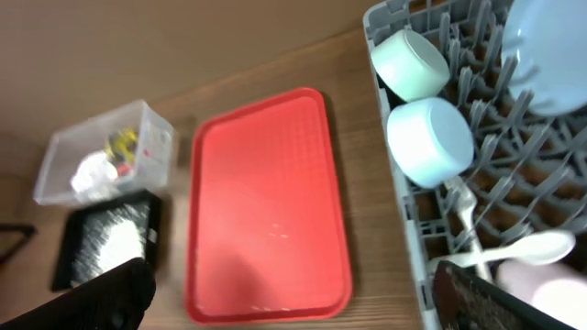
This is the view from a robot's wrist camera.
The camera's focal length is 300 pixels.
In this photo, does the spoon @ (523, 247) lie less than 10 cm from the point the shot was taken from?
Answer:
no
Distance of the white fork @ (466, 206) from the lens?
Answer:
37.1 cm
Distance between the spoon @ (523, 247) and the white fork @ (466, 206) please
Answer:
7.3 cm
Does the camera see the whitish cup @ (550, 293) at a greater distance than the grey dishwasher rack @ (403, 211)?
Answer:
no
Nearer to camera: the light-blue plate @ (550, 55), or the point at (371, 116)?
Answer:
the light-blue plate @ (550, 55)
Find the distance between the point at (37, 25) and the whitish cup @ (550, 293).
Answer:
86.7 cm
